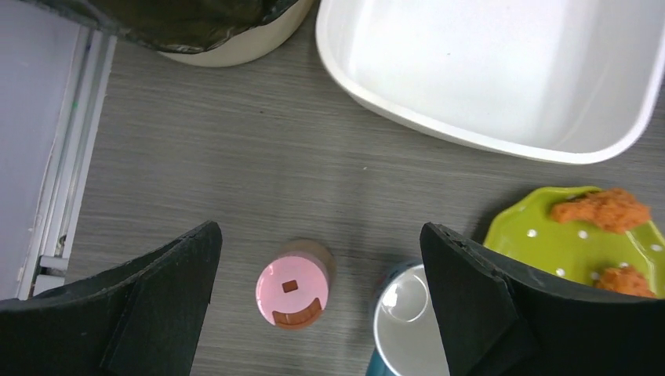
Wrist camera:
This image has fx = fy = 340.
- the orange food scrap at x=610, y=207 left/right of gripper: Right.
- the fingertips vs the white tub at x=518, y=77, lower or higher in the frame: Lower.
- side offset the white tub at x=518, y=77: Right: 195 millimetres.
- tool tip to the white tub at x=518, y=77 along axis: 227 millimetres.
